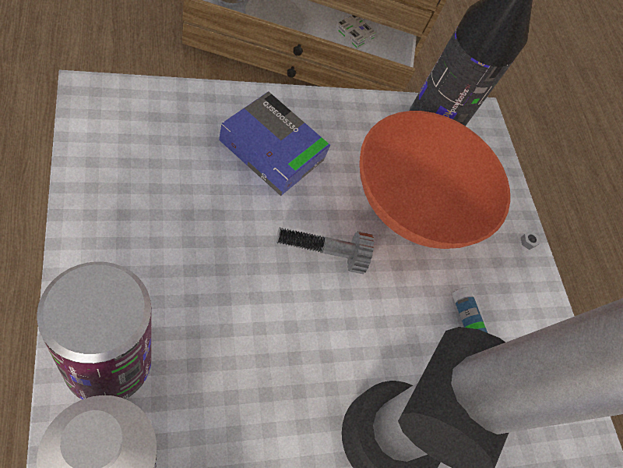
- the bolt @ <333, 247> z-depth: 523 millimeters
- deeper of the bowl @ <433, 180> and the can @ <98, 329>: the bowl
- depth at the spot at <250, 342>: 489 millimeters
